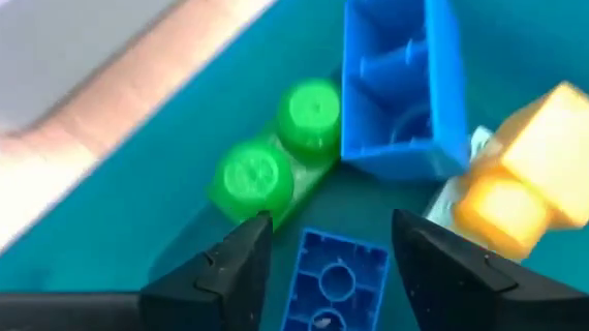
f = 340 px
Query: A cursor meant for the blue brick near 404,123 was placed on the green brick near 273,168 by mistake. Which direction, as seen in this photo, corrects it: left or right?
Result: right
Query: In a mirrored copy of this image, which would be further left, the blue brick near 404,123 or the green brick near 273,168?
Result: the blue brick
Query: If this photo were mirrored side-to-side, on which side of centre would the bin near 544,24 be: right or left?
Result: left
